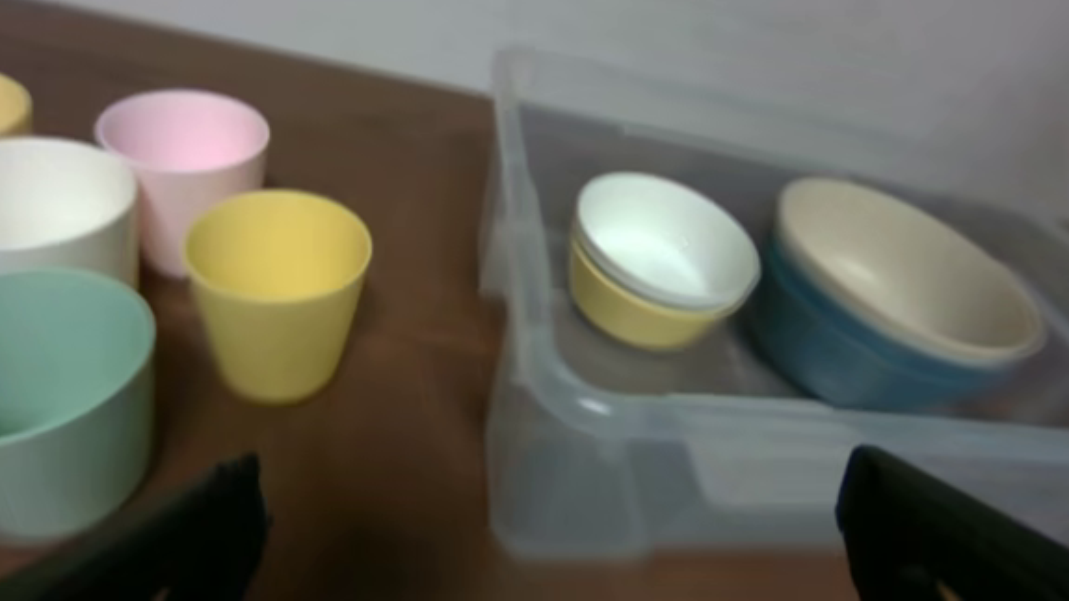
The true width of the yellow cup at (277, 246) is 0.07 metres.
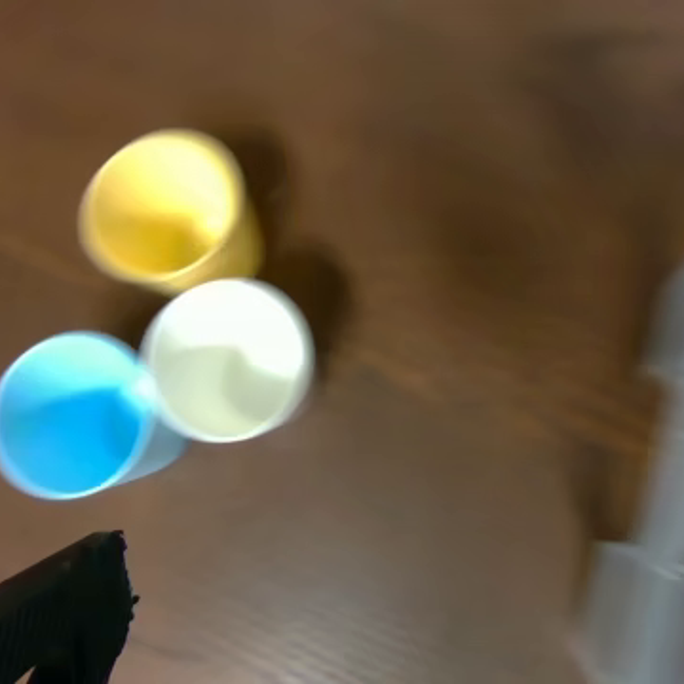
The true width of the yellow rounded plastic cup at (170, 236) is 0.09 metres.
